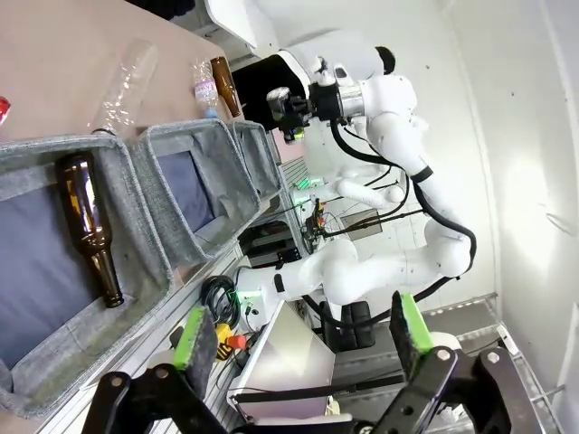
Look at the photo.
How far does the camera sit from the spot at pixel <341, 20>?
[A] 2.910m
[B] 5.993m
[A] 2.910m
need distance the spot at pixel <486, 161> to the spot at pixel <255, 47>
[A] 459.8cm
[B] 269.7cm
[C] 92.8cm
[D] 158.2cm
[B] 269.7cm
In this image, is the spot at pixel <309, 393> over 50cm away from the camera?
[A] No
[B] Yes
[B] Yes
